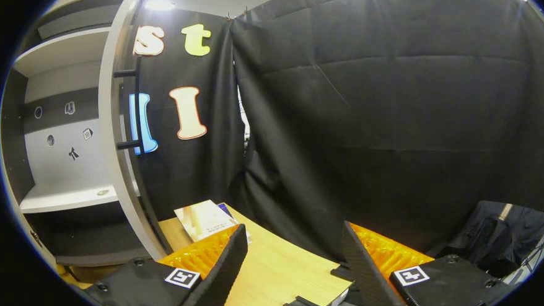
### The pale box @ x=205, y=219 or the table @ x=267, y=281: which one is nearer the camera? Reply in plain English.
The table is closer.

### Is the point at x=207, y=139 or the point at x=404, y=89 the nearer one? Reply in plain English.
That's the point at x=404, y=89.

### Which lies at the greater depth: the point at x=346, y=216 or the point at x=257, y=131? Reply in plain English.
The point at x=257, y=131.

